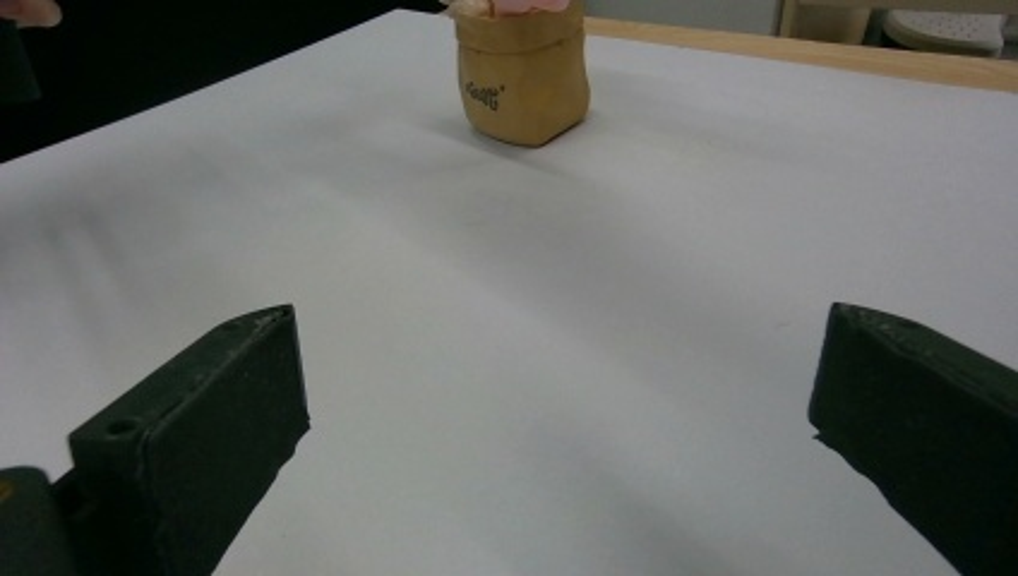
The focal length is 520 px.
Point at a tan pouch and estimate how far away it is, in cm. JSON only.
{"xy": [524, 90], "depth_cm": 29.9}
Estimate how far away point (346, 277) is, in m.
0.258
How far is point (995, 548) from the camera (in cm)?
6.5
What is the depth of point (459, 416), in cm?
18.5
